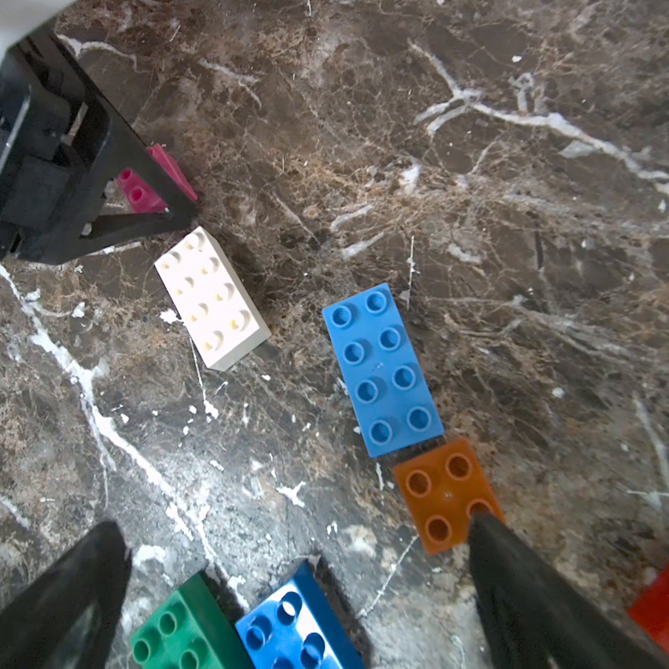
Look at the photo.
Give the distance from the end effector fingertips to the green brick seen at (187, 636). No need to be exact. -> 12 centimetres
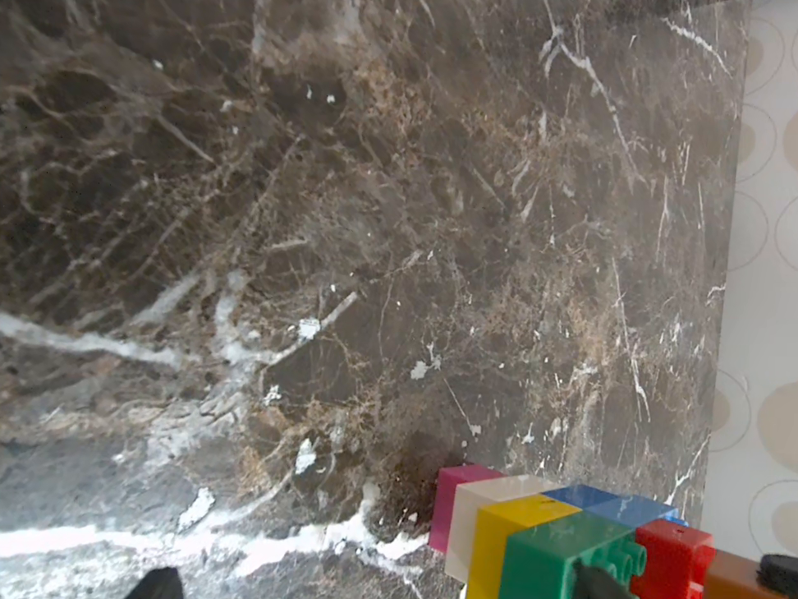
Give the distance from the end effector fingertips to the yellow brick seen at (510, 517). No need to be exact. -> 10 centimetres
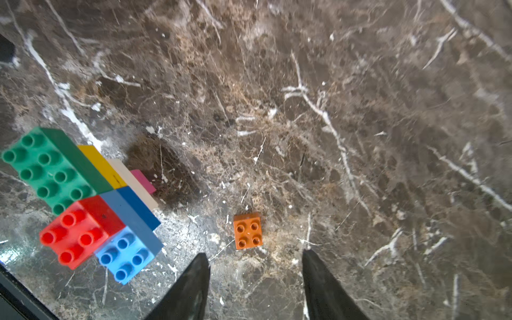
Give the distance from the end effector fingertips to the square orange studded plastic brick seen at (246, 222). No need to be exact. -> 12 centimetres
